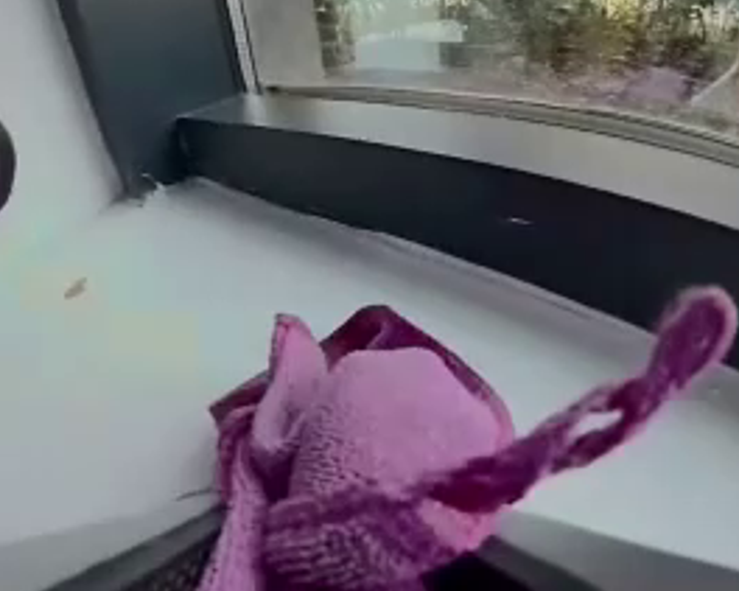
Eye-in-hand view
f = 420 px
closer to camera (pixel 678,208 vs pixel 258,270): pixel 678,208
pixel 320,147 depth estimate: 0.214 m
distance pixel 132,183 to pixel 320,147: 0.175 m
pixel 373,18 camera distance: 0.261 m
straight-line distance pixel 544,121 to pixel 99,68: 0.279 m
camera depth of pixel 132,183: 0.291 m
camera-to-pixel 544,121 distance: 0.195 m
